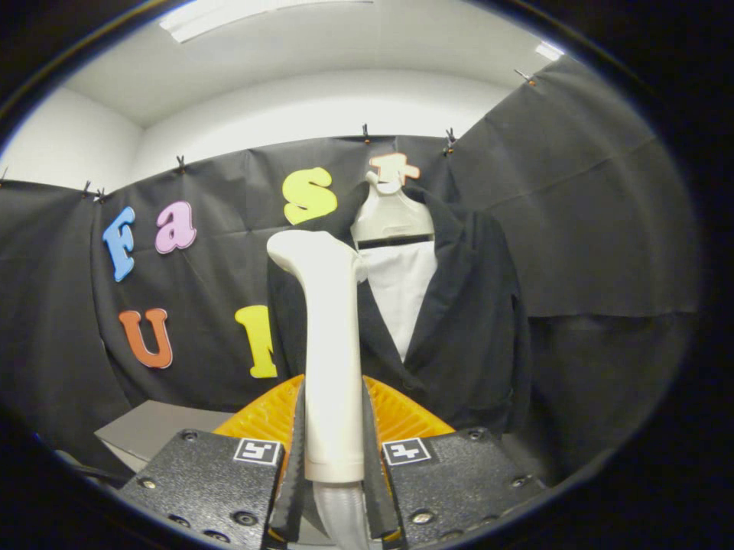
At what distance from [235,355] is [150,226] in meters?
0.708

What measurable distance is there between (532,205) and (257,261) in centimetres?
91.9

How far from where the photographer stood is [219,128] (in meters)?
0.798

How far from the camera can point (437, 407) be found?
330mm

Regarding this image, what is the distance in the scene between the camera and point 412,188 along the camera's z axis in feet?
1.373

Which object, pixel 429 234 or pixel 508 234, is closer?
pixel 429 234

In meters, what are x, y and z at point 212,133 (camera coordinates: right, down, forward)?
(-0.694, -0.781, 0.789)

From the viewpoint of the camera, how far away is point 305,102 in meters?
0.898

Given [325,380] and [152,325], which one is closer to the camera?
[325,380]

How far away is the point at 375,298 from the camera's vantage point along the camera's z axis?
13.68 inches

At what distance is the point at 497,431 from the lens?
33.0 centimetres

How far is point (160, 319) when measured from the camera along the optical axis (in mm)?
692

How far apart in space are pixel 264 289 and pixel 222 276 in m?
0.167

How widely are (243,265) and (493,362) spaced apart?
0.793m

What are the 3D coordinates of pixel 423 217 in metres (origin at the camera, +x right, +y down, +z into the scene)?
(0.101, -0.115, 0.412)

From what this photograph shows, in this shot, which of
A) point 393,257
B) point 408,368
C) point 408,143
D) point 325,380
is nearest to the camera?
point 325,380

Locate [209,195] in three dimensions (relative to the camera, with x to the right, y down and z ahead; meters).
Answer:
(-0.598, -0.364, 0.762)

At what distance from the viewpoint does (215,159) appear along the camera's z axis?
0.769 meters

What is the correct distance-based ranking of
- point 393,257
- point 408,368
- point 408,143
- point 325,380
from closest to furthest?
point 325,380 < point 408,368 < point 393,257 < point 408,143

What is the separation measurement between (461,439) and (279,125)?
1.233 meters

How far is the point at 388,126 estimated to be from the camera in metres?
0.971

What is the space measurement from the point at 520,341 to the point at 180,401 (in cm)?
121.4

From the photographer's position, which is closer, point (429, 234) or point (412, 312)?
point (412, 312)
